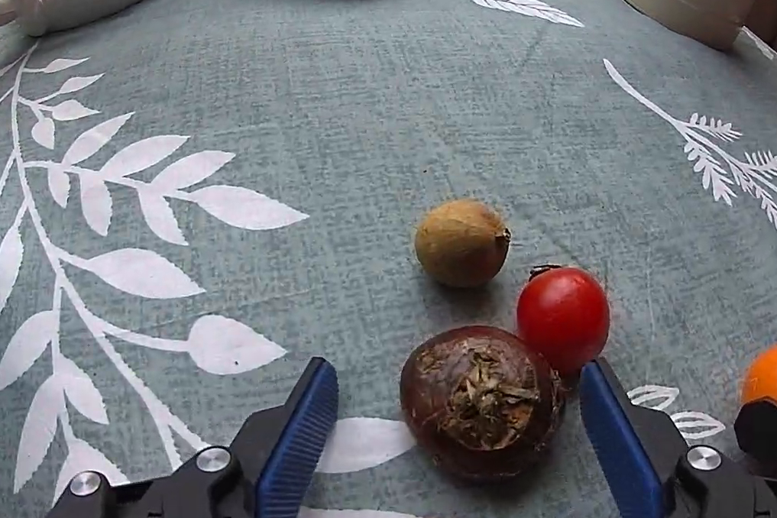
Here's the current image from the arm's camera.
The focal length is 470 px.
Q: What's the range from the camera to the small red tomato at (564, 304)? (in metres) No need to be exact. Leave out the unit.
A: 0.13
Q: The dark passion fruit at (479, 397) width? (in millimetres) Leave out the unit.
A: 37
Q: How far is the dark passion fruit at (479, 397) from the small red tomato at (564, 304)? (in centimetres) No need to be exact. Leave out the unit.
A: 4
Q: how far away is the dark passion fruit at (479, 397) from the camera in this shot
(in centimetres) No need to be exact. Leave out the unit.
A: 11
